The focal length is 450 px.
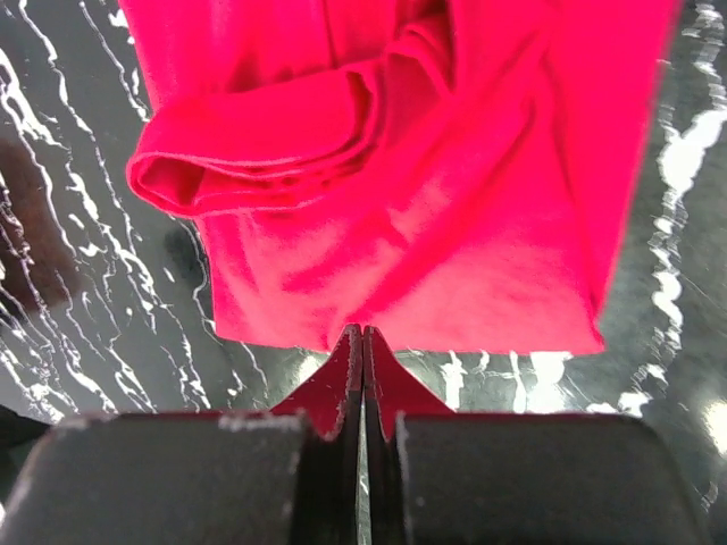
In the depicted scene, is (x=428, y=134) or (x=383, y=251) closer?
(x=428, y=134)

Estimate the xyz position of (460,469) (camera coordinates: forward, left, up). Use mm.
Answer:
(31, -7, -14)

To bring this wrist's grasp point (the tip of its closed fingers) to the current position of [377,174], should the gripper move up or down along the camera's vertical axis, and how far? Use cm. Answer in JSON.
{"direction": "up", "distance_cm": 5.9}

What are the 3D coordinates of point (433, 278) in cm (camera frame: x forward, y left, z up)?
(18.4, -2.7, -0.1)

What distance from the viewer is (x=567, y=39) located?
0.140 m

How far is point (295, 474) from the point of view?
3.4 cm

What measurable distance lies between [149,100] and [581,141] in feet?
0.640

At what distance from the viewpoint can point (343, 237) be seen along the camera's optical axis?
18.9 centimetres

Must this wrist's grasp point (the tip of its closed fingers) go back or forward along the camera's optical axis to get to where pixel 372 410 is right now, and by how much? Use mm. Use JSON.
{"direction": "back", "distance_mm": 67}

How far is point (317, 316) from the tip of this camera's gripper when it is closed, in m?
0.068

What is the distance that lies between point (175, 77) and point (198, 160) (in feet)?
0.191

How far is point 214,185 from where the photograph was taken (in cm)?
18.0

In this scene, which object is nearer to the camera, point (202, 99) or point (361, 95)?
point (361, 95)

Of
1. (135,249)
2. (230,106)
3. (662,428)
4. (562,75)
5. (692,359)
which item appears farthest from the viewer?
(135,249)

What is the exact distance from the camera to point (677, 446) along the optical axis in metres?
0.215

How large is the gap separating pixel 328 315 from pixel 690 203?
15.2cm

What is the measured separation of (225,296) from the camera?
0.739 feet

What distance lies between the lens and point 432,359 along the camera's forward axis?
23.8cm

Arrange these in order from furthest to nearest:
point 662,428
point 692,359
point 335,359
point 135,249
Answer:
point 135,249 > point 662,428 > point 692,359 > point 335,359

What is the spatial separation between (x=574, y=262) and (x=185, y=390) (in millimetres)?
285

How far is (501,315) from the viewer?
0.185 metres

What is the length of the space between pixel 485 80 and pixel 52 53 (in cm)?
21.6

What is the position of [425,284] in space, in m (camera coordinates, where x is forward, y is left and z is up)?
(0.186, -0.024, -0.003)

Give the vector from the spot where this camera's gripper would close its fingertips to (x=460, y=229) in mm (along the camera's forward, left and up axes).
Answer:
(24, -38, 38)

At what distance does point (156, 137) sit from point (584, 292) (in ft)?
0.567

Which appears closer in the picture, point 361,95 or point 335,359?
point 335,359

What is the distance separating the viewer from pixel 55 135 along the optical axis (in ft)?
0.811
